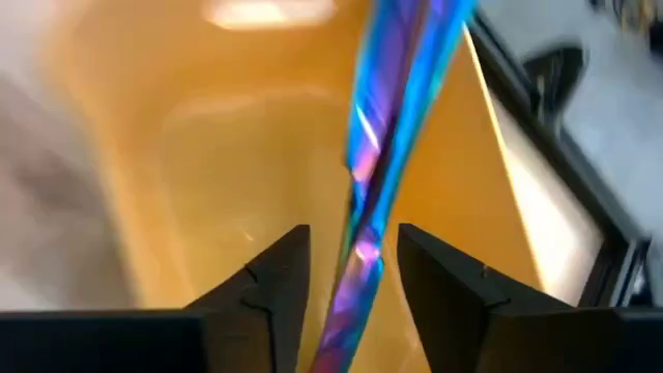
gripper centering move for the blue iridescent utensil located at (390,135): Right by 1 centimeter; up by 3 centimeters
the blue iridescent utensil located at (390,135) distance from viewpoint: 10 centimeters
